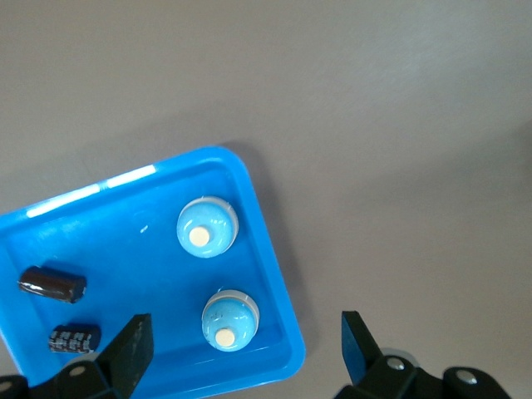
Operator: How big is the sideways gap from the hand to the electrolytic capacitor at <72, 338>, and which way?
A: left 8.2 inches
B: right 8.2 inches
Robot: A
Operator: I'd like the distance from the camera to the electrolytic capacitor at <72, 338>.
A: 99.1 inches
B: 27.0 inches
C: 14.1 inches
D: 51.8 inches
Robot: C
